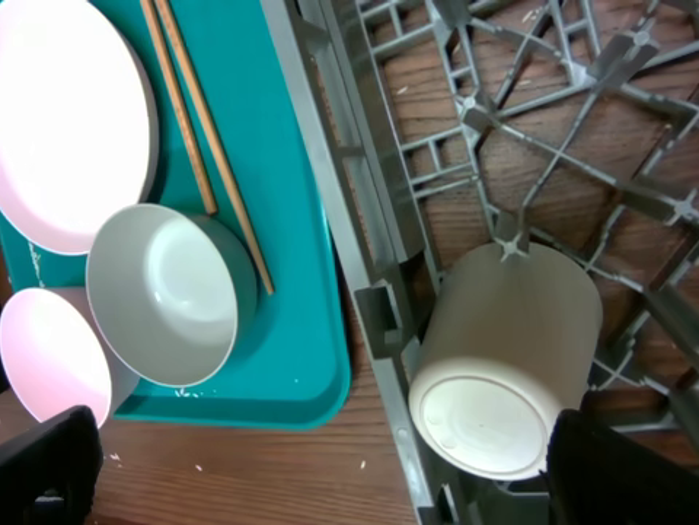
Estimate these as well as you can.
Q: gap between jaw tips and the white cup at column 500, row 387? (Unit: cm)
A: 8.7 centimetres
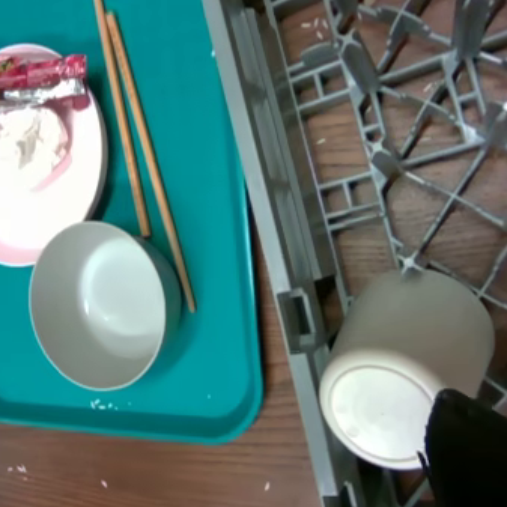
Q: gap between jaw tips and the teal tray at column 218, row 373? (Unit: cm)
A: 26.9 centimetres
